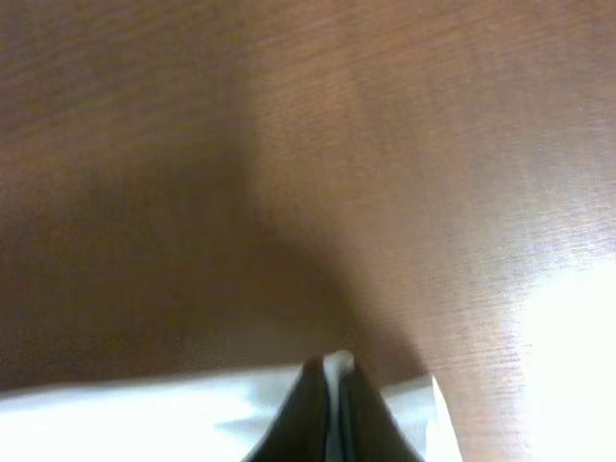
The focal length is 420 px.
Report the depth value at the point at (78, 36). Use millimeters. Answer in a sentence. It's roughly 141 mm from the lens.
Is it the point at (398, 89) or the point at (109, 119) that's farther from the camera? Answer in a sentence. The point at (109, 119), it's more distant.
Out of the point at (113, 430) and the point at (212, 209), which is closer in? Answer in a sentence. The point at (212, 209) is closer to the camera.
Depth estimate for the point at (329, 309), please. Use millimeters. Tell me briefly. 155 mm from the camera.
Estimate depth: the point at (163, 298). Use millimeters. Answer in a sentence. It's roughly 168 mm from the lens.
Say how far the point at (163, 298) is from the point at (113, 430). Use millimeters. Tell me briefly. approx 76 mm
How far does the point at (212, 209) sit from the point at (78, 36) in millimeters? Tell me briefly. Roughly 71 mm in a straight line.
